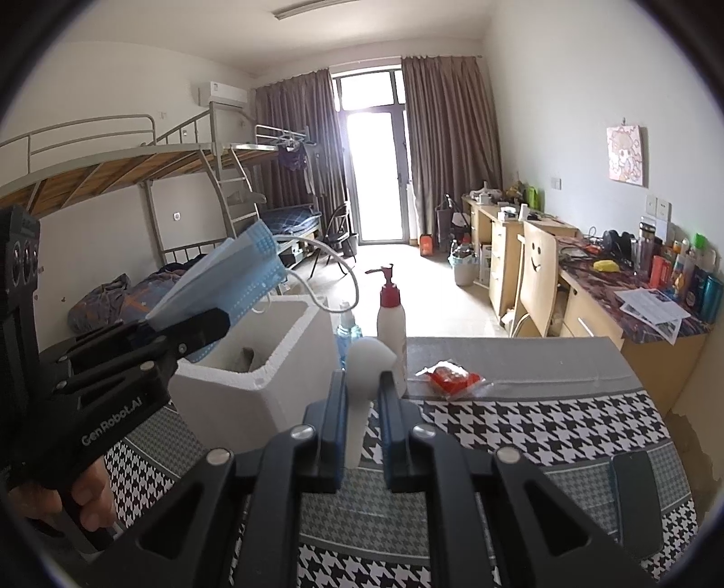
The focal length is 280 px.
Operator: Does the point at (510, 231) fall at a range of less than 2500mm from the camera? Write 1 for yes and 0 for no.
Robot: 1
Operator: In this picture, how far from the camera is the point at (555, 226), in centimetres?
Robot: 142.5cm
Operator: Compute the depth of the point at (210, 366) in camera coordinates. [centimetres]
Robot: 33.7cm
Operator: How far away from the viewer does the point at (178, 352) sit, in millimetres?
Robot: 119mm
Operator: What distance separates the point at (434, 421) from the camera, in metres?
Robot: 0.349m
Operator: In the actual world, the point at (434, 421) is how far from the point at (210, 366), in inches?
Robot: 12.5in
